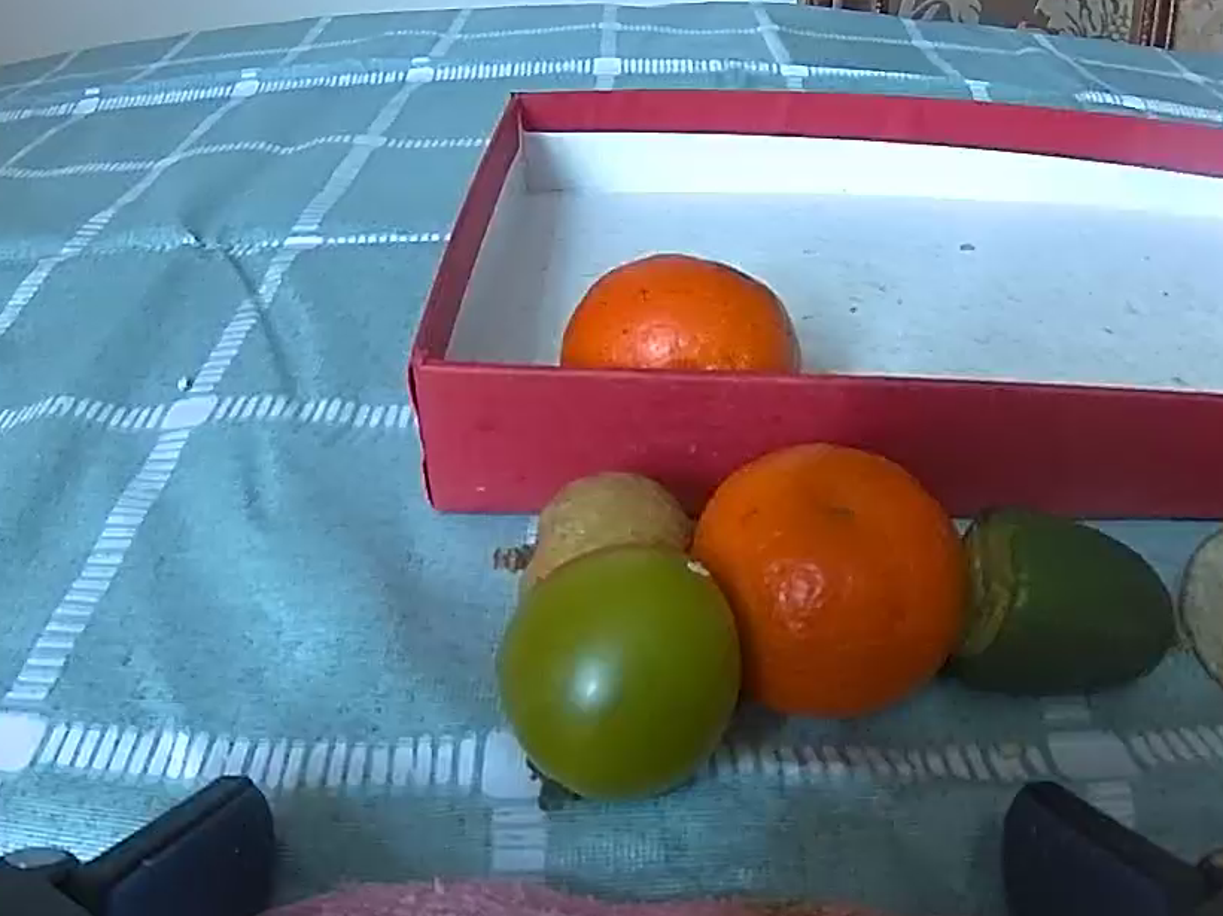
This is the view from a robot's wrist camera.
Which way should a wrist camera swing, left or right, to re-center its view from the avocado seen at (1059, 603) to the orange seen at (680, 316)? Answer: left
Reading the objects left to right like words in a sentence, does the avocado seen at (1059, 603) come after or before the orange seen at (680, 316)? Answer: after
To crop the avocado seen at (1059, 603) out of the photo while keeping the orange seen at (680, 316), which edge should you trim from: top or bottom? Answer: bottom
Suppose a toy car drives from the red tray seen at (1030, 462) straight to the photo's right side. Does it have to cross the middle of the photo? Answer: no
